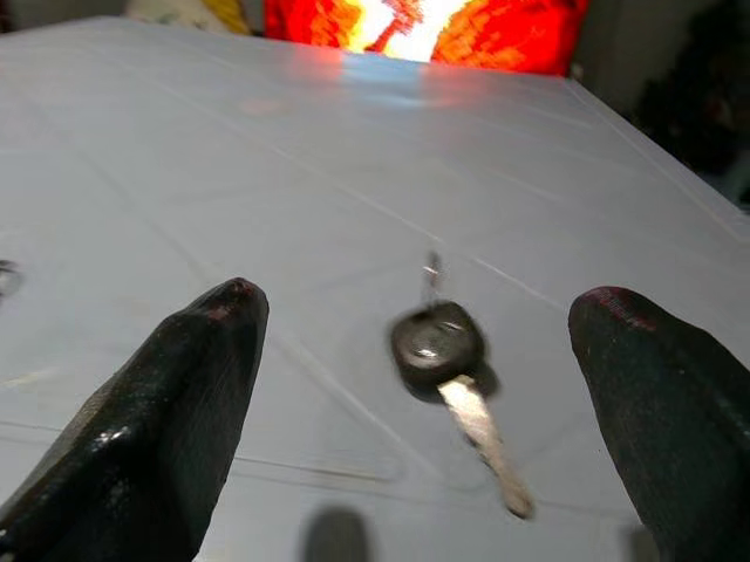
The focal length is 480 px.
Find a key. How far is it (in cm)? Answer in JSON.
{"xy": [436, 342], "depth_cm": 17.8}
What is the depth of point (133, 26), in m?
0.709
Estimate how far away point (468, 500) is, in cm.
13.8
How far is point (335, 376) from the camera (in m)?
0.174
